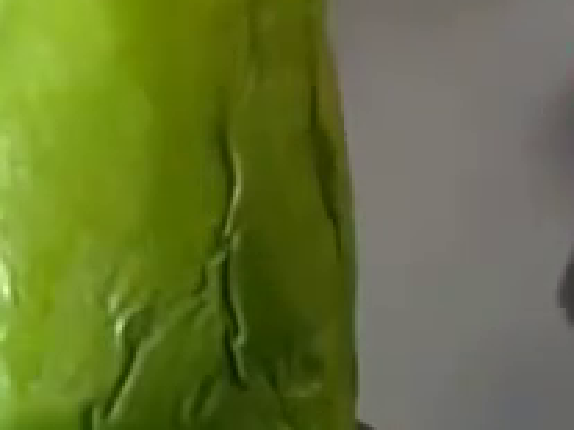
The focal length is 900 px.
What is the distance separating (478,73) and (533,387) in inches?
5.91

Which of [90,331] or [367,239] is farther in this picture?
[367,239]

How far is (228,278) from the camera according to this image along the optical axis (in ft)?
0.246

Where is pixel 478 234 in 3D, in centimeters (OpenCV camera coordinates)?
(7.2, 0.8, 38.0)

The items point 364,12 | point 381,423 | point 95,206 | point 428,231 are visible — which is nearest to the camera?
point 95,206

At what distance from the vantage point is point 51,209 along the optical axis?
0.071 meters

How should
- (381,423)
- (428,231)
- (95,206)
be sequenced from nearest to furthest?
(95,206) < (381,423) < (428,231)

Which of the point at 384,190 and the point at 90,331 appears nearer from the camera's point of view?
the point at 90,331

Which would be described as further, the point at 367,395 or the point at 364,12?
the point at 364,12

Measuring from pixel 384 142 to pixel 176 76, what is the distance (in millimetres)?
334

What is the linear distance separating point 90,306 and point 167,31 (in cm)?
2.3

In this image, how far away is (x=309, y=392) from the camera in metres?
0.082

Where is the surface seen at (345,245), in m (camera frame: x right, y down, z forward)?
(0.005, 0.003, 0.083)

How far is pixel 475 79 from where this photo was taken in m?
0.428

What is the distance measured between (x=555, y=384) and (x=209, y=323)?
0.963 feet

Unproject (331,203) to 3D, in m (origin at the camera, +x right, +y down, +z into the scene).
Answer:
(0.003, -0.001, 0.080)

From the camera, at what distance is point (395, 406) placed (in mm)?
331

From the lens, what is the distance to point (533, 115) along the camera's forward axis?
16.58 inches

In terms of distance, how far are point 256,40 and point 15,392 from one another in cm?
3.6

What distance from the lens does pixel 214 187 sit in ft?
0.238

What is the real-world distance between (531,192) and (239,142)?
13.31 inches

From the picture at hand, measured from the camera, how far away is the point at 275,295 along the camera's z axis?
78mm

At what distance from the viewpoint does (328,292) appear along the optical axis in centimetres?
8.1
